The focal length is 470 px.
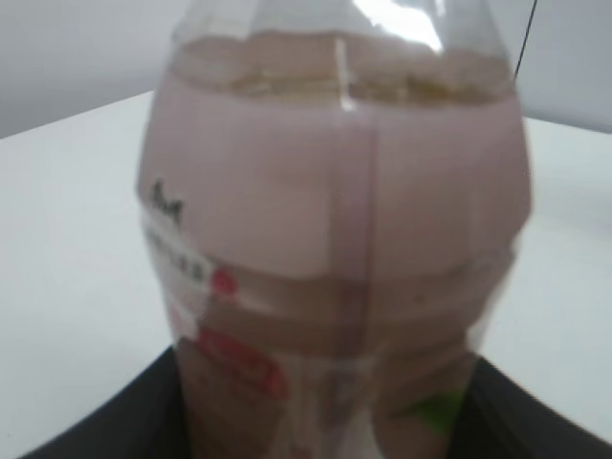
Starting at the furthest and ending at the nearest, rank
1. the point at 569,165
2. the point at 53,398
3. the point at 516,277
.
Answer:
the point at 569,165
the point at 516,277
the point at 53,398

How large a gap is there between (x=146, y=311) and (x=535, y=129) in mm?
386

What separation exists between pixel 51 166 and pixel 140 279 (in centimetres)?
16.6

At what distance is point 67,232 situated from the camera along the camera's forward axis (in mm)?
306

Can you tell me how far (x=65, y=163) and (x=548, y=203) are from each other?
374 millimetres

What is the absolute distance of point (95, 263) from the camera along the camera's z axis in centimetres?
28.3

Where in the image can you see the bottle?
[335, 239]

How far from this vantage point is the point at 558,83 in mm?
451

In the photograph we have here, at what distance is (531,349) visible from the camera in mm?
240

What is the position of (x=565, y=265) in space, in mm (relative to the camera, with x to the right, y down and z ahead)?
(158, 30, 291)

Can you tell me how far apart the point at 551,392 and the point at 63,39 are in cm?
49.4

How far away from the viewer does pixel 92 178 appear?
0.36m

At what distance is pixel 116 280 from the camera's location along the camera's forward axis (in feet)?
0.89

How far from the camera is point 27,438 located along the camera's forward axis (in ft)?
0.63

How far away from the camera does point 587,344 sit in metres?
0.24

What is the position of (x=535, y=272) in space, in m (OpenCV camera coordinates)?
(0.137, 0.034, 0.288)

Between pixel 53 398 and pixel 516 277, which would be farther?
pixel 516 277

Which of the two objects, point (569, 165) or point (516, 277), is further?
point (569, 165)
